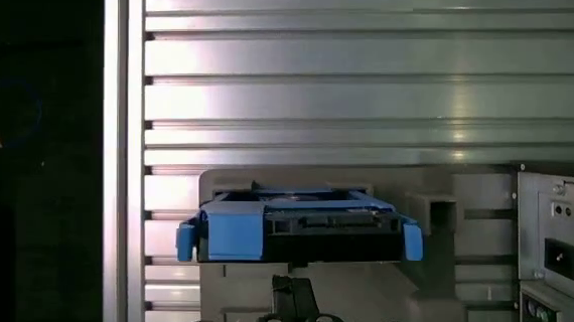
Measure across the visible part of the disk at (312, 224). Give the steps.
Physical size ≈ 11.4 cm
Edge pixels: (183, 222), (420, 227)
Size in pixels = √((420 - 183)² + (227 - 222)²) = 237 px
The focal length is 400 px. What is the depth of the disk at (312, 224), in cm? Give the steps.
Depth = focal length · physical size / size in pixels = 400 · 11.4 / 237 = 19.2 cm
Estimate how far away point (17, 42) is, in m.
1.191
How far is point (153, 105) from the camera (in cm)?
35.3
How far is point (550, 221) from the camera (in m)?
0.315
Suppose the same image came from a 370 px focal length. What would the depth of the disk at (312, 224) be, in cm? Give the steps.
Depth = focal length · physical size / size in pixels = 370 · 11.4 / 237 = 17.8 cm
